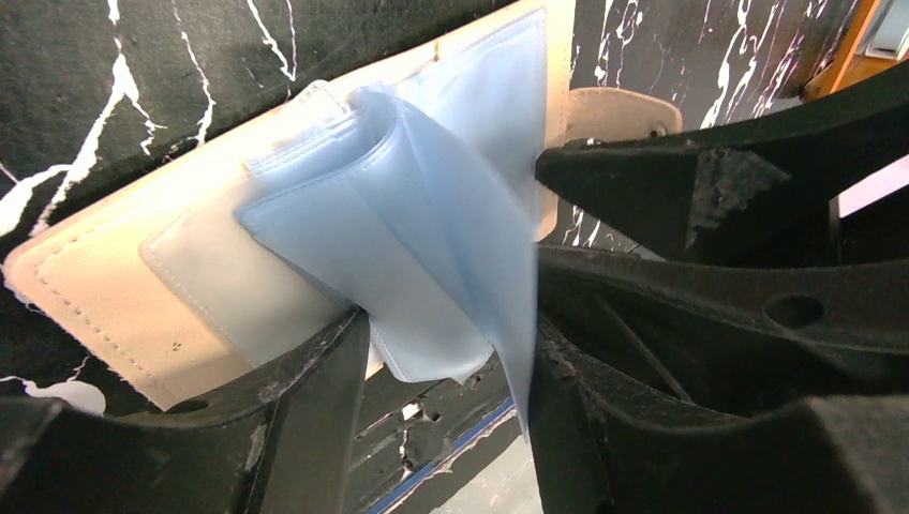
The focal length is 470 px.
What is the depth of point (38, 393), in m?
0.10
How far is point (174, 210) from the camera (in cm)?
9.9
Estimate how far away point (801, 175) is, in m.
0.13
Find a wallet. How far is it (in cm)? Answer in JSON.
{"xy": [194, 275], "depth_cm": 10.9}
